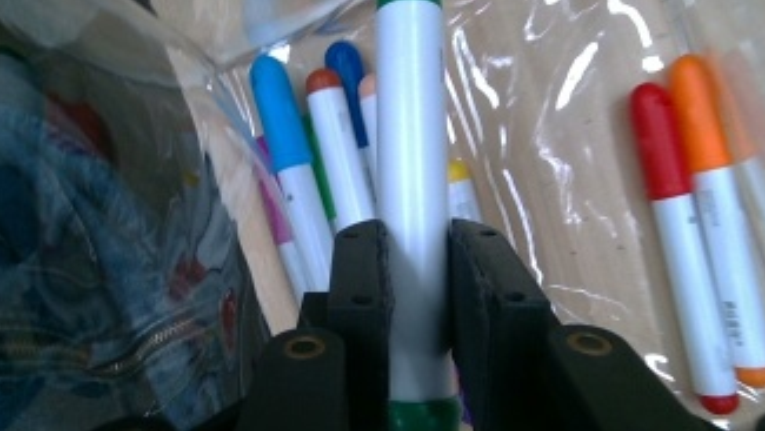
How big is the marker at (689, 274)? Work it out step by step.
Real size: about 13.7 cm
Edges: (645, 83), (722, 414)
Size in pixels = sqrt((722 - 645)^2 + (414 - 83)^2) = 340 px
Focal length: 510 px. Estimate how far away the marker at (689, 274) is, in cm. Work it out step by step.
Distance from the camera = focal length * real size / size in pixels = 510 * 13.7 / 340 = 20.6 cm
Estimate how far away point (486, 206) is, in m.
0.224
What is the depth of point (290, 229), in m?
0.220
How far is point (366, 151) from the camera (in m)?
0.214
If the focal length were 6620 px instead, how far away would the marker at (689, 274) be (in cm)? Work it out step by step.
Distance from the camera = focal length * real size / size in pixels = 6620 * 13.7 / 340 = 266.7 cm
